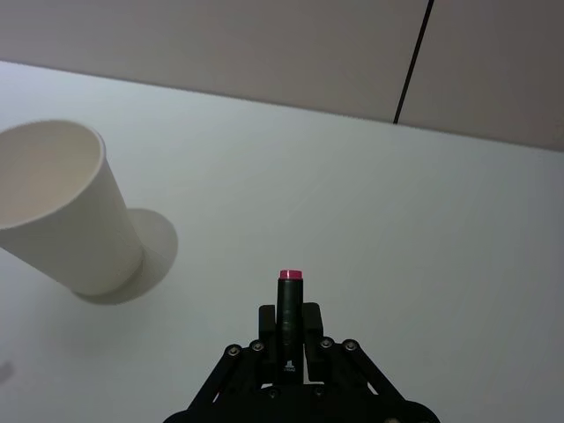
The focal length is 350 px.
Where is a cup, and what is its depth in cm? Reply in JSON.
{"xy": [65, 224], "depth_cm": 18.8}
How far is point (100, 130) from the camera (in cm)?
39.2
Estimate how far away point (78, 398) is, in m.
0.232
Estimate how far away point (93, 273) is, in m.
0.235
